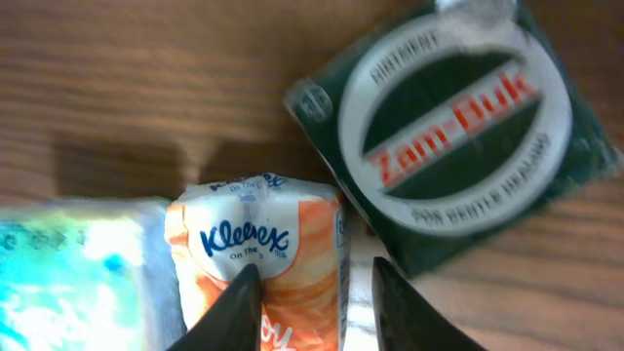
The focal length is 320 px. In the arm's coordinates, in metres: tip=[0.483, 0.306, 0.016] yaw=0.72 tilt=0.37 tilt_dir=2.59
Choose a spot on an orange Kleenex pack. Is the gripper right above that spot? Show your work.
Orange Kleenex pack: at (259, 258)
Spot straight below the gripper: (308, 290)
Gap right in the image ≈ -0.014 m
Gap up in the image ≈ 0.010 m
Image right, in the arm's axes = (cos(yaw), sin(yaw)) = (cos(0.72), sin(0.72)) = (0.752, 0.659)
Image up, in the arm's axes = (-sin(yaw), cos(yaw)) = (-0.659, 0.752)
Move = gap right · image right + gap up · image up = -0.014 · (0.752, 0.659) + 0.010 · (-0.659, 0.752) = (-0.017, -0.002) m
Goal = tip + move = (0.483, 0.306) + (-0.017, -0.002) = (0.466, 0.304) m
Length of the move = √((-0.017)² + (-0.002)²) = 0.017 m
Lined up (within 0.02 m)? 0.017 < 0.02, so yes
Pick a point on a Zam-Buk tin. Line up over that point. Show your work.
Zam-Buk tin: at (458, 136)
Spot straight below the gripper: (308, 290)
Gap right in the image ≈ 0.038 m
Gap up in the image ≈ 0.045 m
Image right, in the arm's axes = (cos(yaw), sin(yaw)) = (cos(0.72), sin(0.72)) = (0.752, 0.659)
Image up, in the arm's axes = (-sin(yaw), cos(yaw)) = (-0.659, 0.752)
Move = gap right · image right + gap up · image up = 0.038 · (0.752, 0.659) + 0.045 · (-0.659, 0.752) = (-0.001, 0.059) m
Goal = tip + move = (0.483, 0.306) + (-0.001, 0.059) = (0.482, 0.365) m
Length of the move = √((-0.001)² + 0.059²) = 0.059 m
Already lined up (within 0.02 m)? 0.059 ≥ 0.02, so no
